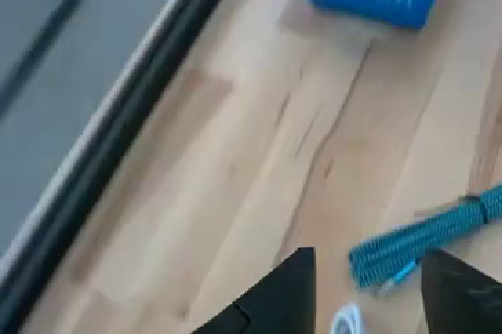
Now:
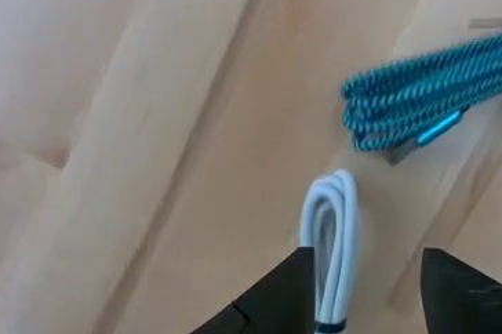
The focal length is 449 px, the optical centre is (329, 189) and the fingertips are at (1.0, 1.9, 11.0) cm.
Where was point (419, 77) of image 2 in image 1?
[392, 242]
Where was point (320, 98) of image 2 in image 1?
[337, 268]
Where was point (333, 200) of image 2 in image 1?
[348, 321]
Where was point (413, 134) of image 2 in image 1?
[391, 275]
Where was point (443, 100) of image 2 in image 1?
[407, 252]
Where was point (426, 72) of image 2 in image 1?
[396, 238]
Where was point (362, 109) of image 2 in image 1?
[361, 263]
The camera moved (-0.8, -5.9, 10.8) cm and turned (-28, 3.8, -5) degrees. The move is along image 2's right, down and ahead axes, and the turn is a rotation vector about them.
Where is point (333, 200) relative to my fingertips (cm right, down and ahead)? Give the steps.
In image 1: (348, 321)
Lens distortion: small
With the camera's turn undone = (348, 321) rotated by (28, -3.8, 5) degrees = (316, 97)
Parallax in y = 97 − 200 = -103 px
Pixels from centre = 97 − 189 = -92 px
Depth = (focal length × move down − pixels from centre × move ahead) / parallax = (449 × (-5.9) − (-92) × 10.8) / (-103) = (-2649.1 − (-993.6)) / (-103) = -1655.5 / (-103) = 16.1 cm
Right of the camera = (x − centre x) × depth / focal length = (333 − 329) × 16.1 / 449 = 0.1 cm
Down from the camera = (y − centre y) × depth / focal length = (200 − 189) × 16.1 / 449 = 0.4 cm
From the fingertips = (right, down, depth) − fingertips = (0.1, 0.4, 16.1) − (1.0, 1.9, 11.0) = (-0.9, -1.5, 5.1) cm
Between the fingers? no
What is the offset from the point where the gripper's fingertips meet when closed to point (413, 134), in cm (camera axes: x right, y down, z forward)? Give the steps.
In image 1: (391, 275)
Lens distortion: small
With the camera's turn undone = (391, 275) rotated by (28, -3.8, 5) degrees = (364, 55)
Parallax in y = 55 − 134 = -79 px
Pixels from centre = 55 − 189 = -134 px
Depth = (focal length × move down − pixels from centre × move ahead) / parallax = (449 × (-5.9) − (-134) × 10.8) / (-79) = (-2649.1 − (-1447.2)) / (-79) = -1201.9 / (-79) = 15.2 cm
Right of the camera = (x − centre x) × depth / focal length = (413 − 329) × 15.2 / 449 = 2.8 cm
Down from the camera = (y − centre y) × depth / focal length = (134 − 189) × 15.2 / 449 = -1.9 cm
From the fingertips = (right, down, depth) − fingertips = (2.8, -1.9, 15.2) − (1.0, 1.9, 11.0) = (1.8, -3.8, 4.2) cm
Between the fingers? no
